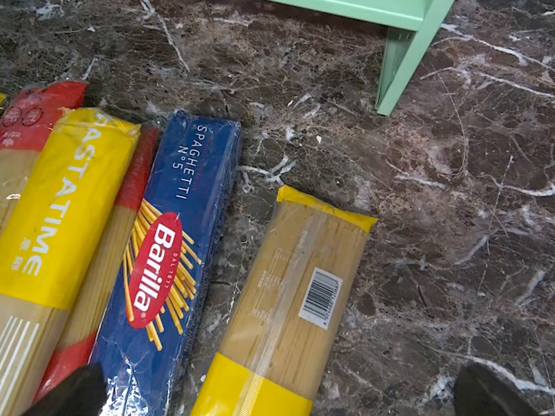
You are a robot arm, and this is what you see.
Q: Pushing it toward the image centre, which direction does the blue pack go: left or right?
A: right
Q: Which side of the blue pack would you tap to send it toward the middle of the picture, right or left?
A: left
